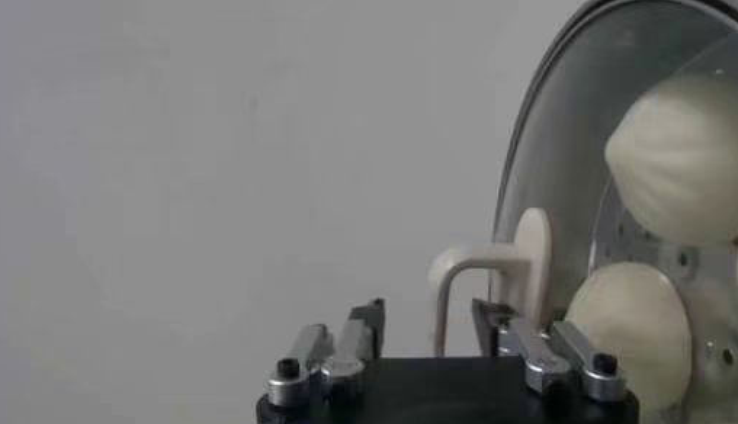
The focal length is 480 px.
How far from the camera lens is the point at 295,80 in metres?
0.549

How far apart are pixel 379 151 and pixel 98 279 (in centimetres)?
34.8

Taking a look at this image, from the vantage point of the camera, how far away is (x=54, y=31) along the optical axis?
545 mm

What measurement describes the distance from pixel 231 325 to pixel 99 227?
184mm

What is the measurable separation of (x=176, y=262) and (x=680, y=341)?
19.73 inches

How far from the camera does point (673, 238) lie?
0.686 ft

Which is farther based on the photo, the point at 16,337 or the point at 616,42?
the point at 16,337

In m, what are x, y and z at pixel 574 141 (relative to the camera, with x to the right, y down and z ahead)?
(0.127, -0.043, 0.284)

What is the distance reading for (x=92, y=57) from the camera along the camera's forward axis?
547 mm

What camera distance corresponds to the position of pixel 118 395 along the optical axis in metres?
0.566

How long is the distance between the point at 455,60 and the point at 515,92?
0.258ft

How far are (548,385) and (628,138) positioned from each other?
0.399ft

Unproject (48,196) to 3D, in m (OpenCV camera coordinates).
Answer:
(-0.354, -0.017, 0.555)

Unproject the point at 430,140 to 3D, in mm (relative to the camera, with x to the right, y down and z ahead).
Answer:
(72, -83, 548)

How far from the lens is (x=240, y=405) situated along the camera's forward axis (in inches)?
22.29

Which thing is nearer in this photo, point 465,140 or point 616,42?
point 616,42

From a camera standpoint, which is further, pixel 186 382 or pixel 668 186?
pixel 186 382

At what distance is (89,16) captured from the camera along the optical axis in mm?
545

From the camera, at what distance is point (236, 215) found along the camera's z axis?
0.557 meters

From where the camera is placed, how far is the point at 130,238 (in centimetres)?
55.8

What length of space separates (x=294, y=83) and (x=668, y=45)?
41.6 cm
